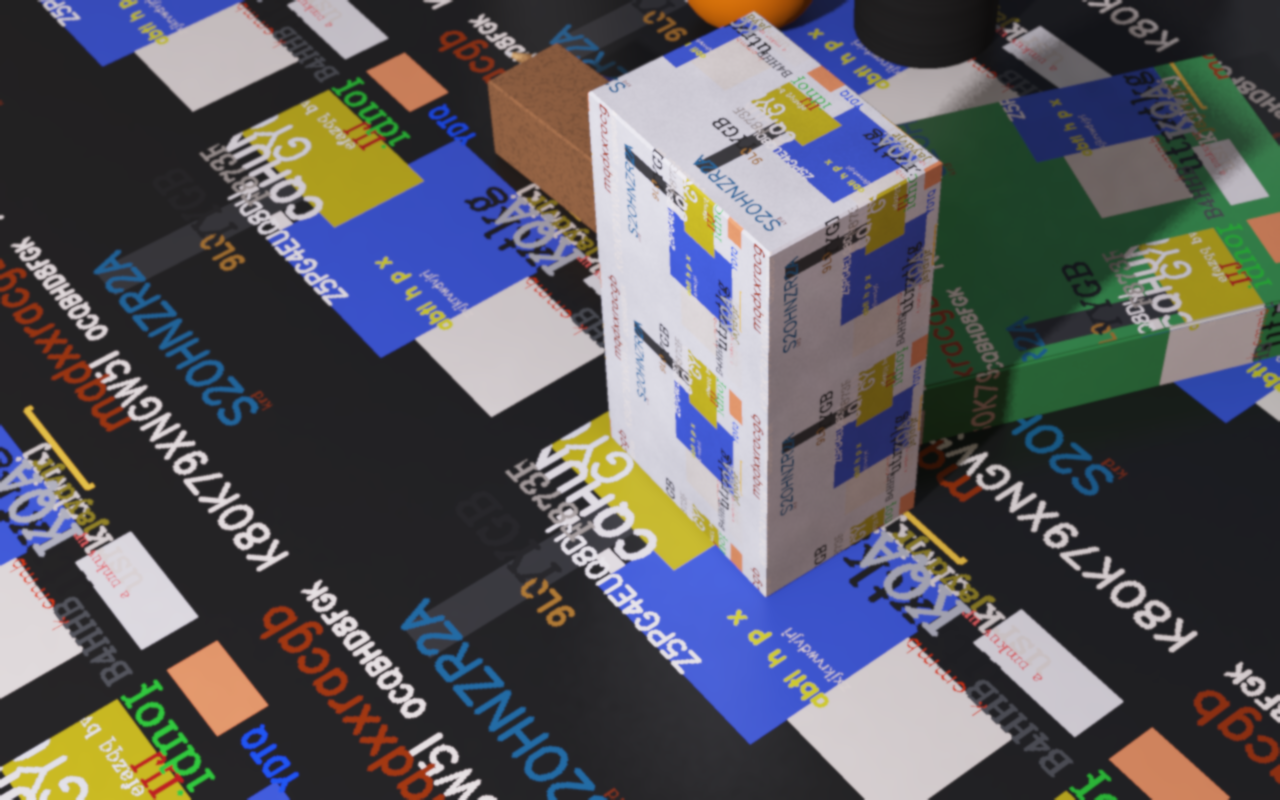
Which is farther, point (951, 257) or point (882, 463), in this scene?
point (951, 257)

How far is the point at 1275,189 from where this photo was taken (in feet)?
2.77

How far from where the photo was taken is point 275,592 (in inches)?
30.45

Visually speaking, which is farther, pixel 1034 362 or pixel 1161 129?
pixel 1161 129

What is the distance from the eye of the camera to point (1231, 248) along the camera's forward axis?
32.50 inches

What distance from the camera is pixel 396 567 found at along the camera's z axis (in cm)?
77.9

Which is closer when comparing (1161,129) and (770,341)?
(770,341)

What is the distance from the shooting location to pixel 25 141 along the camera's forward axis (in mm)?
933

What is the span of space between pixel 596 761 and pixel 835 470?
12.1 centimetres

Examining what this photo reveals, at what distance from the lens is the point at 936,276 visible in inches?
32.34

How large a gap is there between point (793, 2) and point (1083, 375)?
221 mm

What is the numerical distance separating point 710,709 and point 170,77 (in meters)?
0.39

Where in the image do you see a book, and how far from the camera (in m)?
[1098, 244], 0.829 m

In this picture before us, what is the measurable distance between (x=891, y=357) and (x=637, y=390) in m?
0.10

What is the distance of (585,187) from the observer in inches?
34.31

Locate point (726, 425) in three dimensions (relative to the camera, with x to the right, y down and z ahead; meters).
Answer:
(0.027, 0.008, 0.725)

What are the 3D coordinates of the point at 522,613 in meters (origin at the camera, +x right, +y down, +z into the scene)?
(-0.039, 0.071, 0.764)

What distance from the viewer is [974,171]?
858 mm
